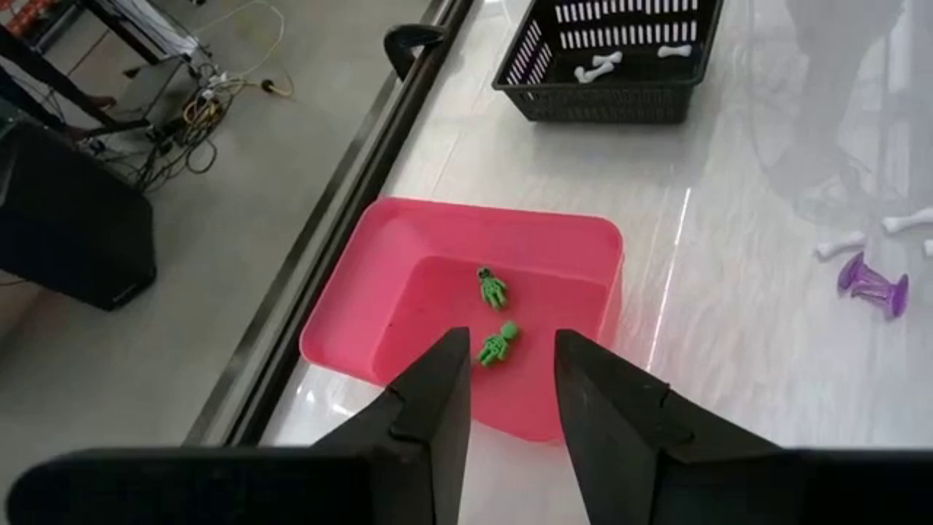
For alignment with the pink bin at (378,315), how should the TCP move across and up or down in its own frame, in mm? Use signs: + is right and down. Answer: [-81, 102]
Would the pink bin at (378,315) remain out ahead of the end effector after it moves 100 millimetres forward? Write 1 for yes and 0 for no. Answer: 1
